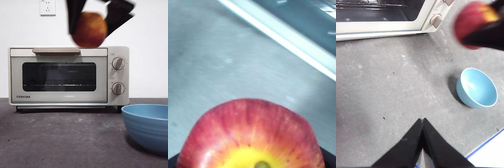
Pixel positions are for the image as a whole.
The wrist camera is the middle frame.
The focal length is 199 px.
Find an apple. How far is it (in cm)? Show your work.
Pixel: (251, 164)
Opposite edges: (179, 154), (322, 154)
Span in pixels = 322 − 179 = 143 px
True span ≈ 6.1 cm
Depth = focal length × true span ÷ span in pixels = 199 × 6.1 ÷ 143 = 8.5 cm
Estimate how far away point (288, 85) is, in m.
0.32
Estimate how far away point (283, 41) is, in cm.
30.1
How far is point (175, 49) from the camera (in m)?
0.34
